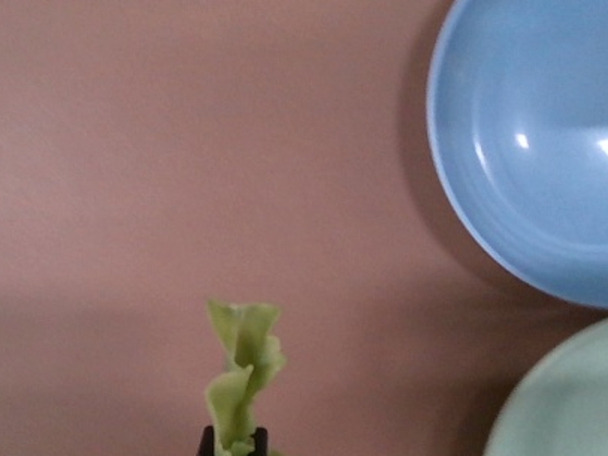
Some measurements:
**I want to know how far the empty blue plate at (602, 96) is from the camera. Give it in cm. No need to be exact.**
31

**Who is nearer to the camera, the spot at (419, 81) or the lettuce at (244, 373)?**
lettuce at (244, 373)

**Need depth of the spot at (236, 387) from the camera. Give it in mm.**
139

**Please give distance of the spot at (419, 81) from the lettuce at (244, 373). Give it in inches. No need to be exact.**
9

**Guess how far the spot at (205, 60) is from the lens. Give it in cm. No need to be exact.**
31

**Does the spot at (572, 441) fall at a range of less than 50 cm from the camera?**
yes

